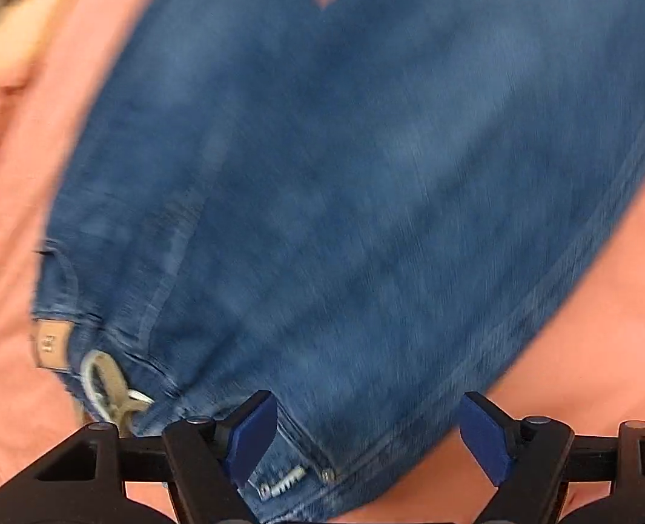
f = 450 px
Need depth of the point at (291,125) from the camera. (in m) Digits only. 0.294
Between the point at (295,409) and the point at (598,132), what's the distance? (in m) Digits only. 0.230
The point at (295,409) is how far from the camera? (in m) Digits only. 0.246
